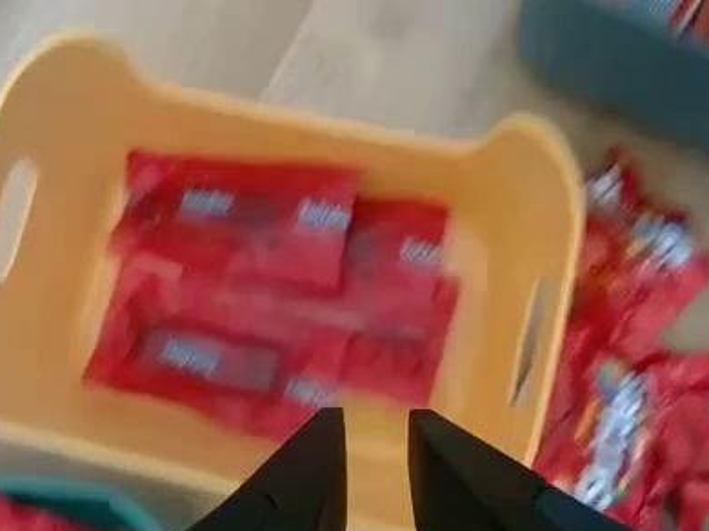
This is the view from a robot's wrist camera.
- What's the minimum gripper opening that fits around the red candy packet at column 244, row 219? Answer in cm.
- ~5 centimeters
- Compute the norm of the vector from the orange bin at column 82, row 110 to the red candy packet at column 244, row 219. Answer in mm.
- ~76 millimeters
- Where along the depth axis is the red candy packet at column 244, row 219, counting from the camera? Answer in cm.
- ~26 centimeters
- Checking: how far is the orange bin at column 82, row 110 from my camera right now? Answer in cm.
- ~23 centimeters
